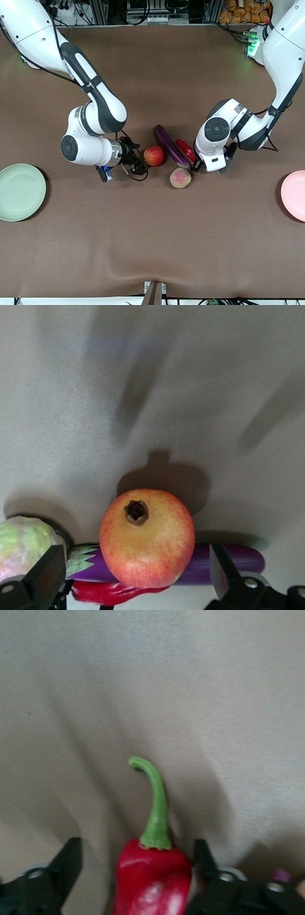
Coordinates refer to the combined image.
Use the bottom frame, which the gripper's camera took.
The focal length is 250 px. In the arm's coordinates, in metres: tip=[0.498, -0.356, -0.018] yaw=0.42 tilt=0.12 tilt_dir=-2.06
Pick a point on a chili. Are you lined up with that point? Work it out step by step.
Chili: at (152, 880)
Where the gripper would land: (137, 858)
Offset right in the picture ≈ 0.014 m
Offset up in the picture ≈ 0.011 m (as if seen from straight overhead; perspective puts the point's pixel below the landing spot)
Picture right, in the arm's axes = (cos(yaw), sin(yaw)) = (cos(0.42), sin(0.42)) = (0.913, 0.408)
Picture up, in the arm's axes = (-sin(yaw), cos(yaw)) = (-0.408, 0.913)
Move = offset right · picture right + offset up · picture up = 0.014 · (0.913, 0.408) + 0.011 · (-0.408, 0.913) = (0.008, 0.016) m
New position = tip + move = (0.498, -0.356) + (0.008, 0.016) = (0.506, -0.340) m
Length of the move = √(0.008² + 0.016²) = 0.018 m
Lined up (within 0.02 m)? 0.018 < 0.02, so yes
